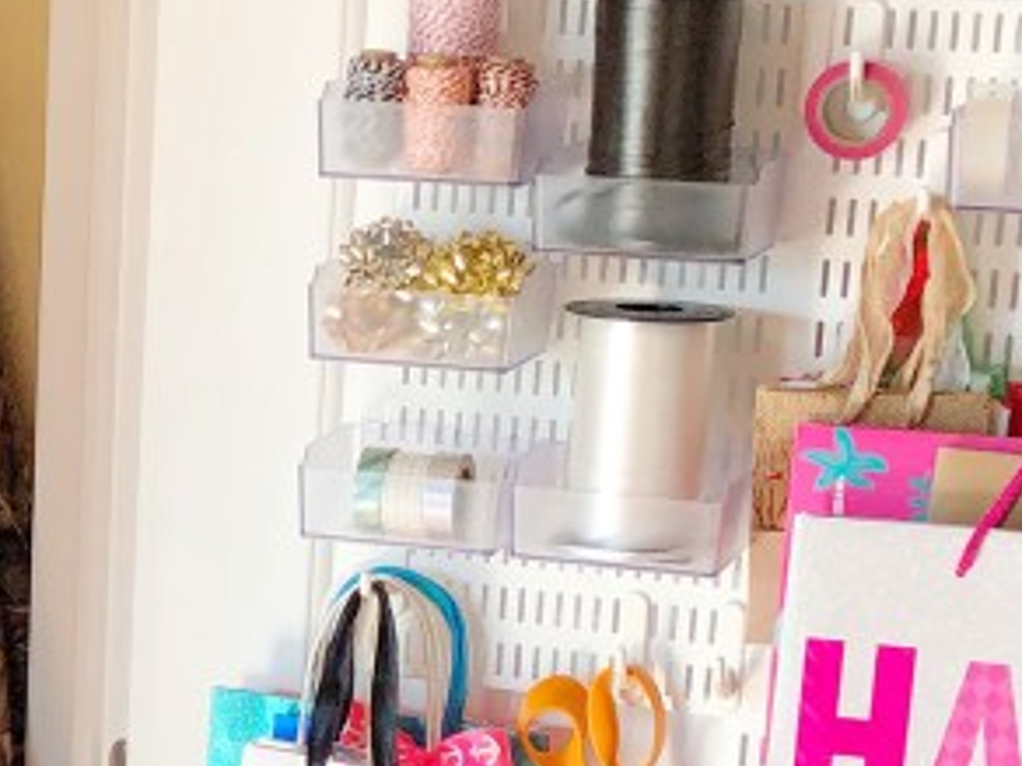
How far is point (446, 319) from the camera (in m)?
1.74
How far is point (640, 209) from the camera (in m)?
1.67
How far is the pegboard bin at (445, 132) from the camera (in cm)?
170.8
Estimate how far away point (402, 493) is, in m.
1.78
